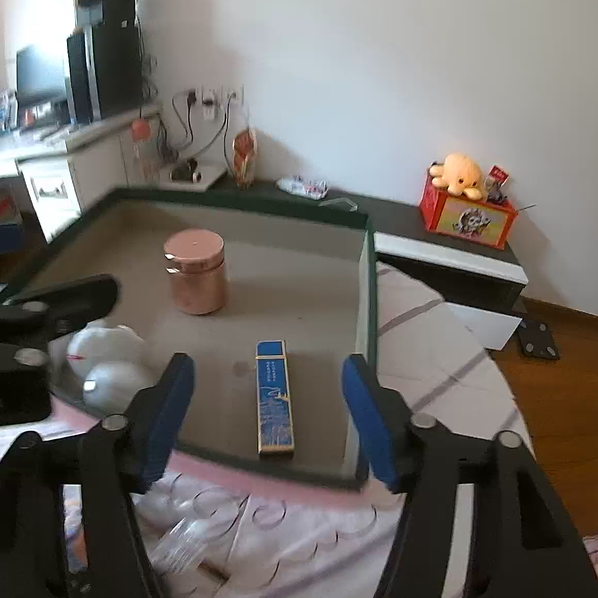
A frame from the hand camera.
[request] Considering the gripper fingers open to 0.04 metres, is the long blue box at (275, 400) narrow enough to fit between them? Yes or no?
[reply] yes
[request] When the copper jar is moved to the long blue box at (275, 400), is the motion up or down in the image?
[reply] down
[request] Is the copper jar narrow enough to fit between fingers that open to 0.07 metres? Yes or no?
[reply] yes
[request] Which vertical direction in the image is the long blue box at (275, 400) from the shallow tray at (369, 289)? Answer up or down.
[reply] down
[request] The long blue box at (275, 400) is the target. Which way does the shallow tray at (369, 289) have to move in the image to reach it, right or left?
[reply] left
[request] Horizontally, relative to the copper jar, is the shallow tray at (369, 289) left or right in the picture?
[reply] right
